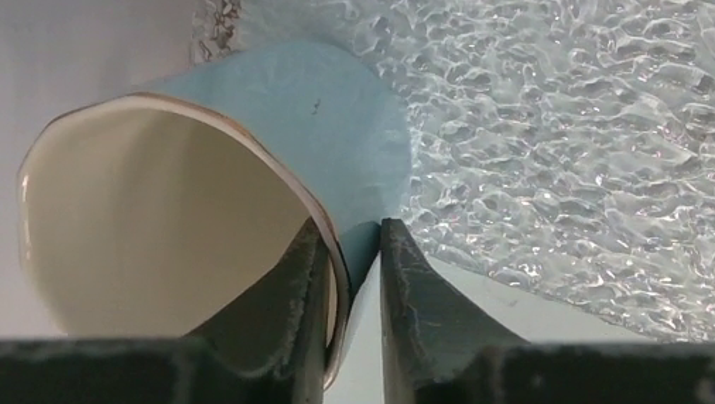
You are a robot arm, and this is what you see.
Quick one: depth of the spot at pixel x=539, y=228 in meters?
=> 0.228
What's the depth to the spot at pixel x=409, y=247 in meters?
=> 0.117
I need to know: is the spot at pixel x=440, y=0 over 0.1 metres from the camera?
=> yes
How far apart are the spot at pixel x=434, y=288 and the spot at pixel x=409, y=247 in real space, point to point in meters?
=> 0.022
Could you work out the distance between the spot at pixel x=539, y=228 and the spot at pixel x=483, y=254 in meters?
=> 0.024
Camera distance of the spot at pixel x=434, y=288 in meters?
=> 0.096
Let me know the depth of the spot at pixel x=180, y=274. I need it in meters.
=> 0.167
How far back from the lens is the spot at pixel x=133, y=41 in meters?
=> 0.244
